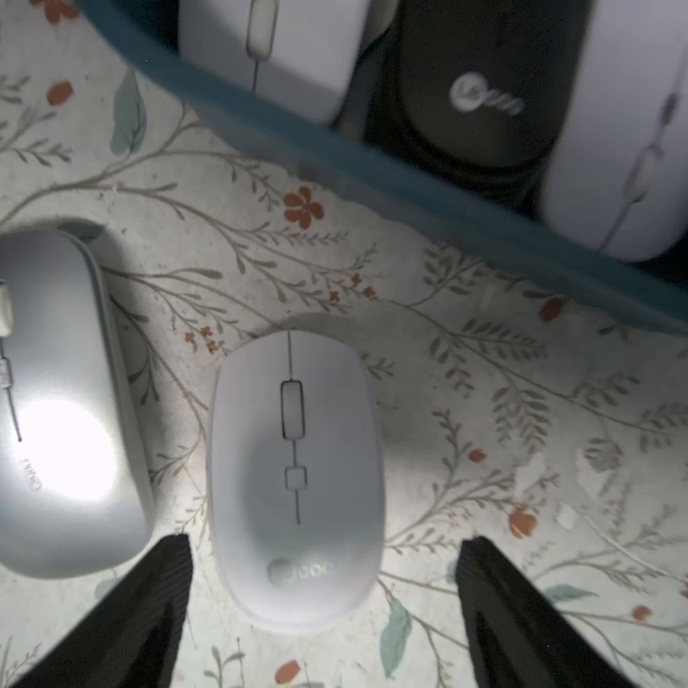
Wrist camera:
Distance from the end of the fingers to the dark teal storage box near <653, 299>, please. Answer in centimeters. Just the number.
9.1
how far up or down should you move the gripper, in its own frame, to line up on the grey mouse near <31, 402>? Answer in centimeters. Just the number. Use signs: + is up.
2.0
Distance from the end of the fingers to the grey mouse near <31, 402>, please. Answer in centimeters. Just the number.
9.8
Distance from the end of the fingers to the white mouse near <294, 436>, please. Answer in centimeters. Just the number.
3.6
